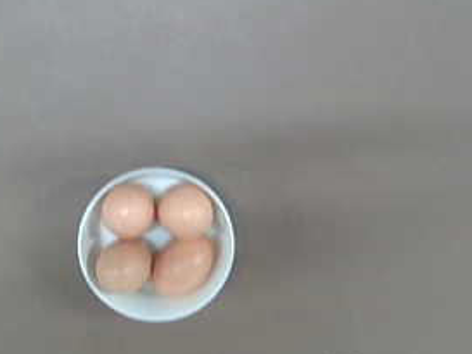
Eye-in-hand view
The estimated width of the white bowl is 121 millimetres.
The light-brown egg seen at (125, 259) is approximately 42 millimetres in width.
From the lens, the light-brown egg seen at (125, 259) is about 506 millimetres away.
From where the picture was taken, the white bowl is about 523 millimetres away.
The segment joining the white bowl seen at (144, 306) and the light-brown egg seen at (125, 259) has a length of 45 millimetres.
